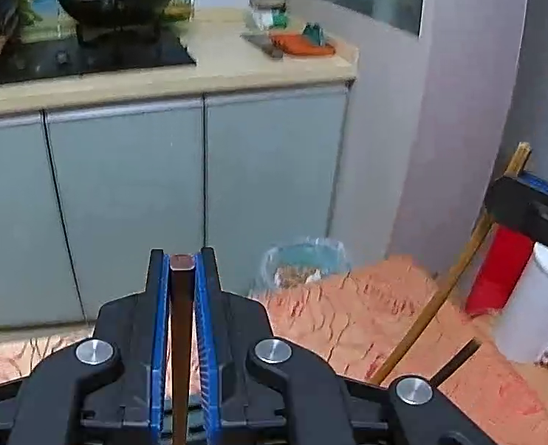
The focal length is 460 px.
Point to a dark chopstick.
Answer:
(180, 373)

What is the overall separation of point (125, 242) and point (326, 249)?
0.566 m

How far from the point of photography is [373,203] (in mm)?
1143

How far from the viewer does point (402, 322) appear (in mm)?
570

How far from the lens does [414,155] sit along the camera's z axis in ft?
3.155

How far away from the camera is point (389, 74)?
971 mm

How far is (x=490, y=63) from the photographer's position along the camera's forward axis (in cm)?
90.3

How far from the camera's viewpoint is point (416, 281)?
2.075 ft

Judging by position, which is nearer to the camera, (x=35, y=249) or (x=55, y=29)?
(x=35, y=249)

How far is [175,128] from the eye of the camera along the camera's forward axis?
1016mm

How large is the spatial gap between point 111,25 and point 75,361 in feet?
3.744

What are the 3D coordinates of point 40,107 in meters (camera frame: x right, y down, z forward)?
(-0.501, -0.244, 0.870)

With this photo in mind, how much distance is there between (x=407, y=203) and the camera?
1.041m

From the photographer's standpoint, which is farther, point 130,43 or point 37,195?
point 130,43

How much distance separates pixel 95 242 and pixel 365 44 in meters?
0.850

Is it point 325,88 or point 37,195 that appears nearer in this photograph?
point 37,195

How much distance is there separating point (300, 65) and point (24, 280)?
3.079 feet

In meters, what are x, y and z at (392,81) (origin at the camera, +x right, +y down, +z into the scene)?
(0.275, -0.302, 0.965)
